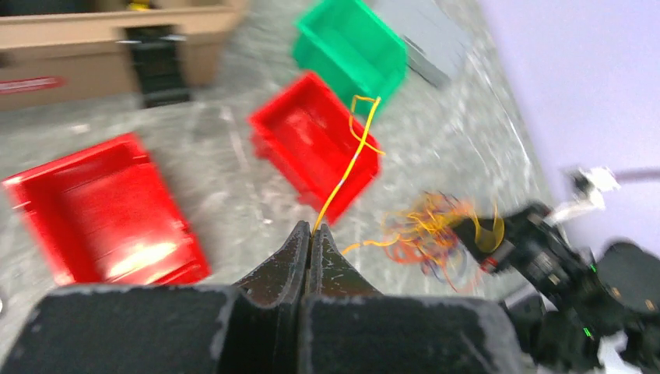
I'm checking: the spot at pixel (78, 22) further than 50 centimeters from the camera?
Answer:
no
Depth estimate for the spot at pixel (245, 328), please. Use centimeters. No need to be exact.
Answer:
roughly 4 centimeters
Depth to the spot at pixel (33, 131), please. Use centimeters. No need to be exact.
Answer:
roughly 39 centimeters
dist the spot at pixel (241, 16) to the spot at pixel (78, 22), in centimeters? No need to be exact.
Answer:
roughly 14 centimeters
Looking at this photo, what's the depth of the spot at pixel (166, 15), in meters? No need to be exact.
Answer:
roughly 0.30 meters
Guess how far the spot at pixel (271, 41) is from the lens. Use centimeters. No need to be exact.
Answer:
roughly 53 centimeters
